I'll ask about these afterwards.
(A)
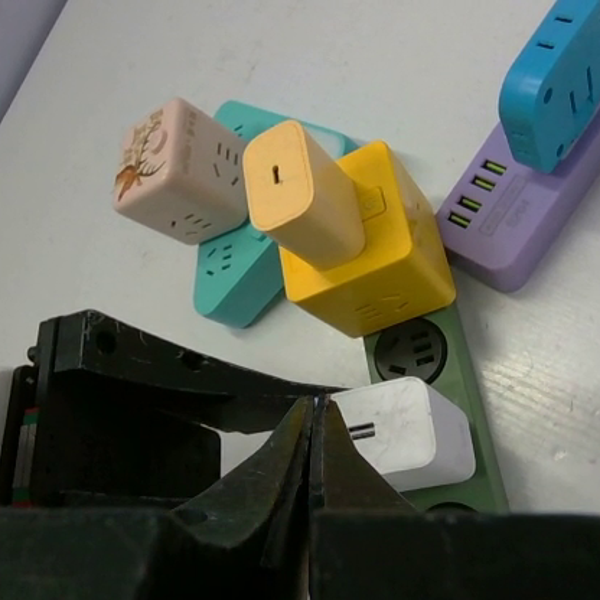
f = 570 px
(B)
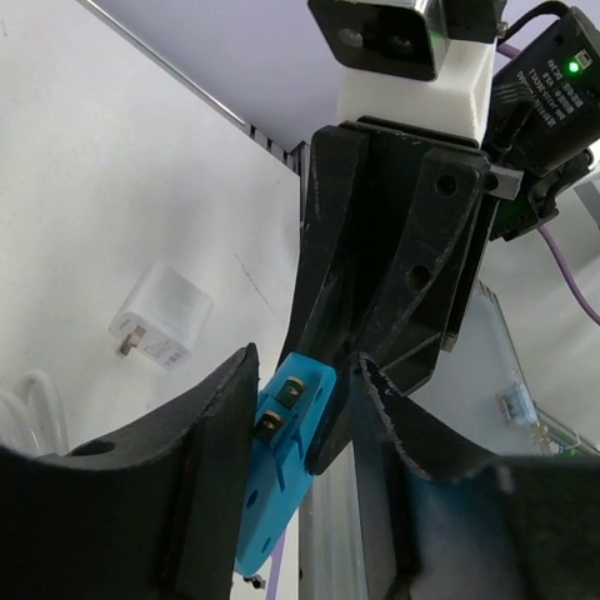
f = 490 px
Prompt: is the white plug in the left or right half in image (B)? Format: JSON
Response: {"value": "left"}

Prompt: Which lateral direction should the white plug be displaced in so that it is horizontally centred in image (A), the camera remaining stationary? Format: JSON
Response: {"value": "left"}

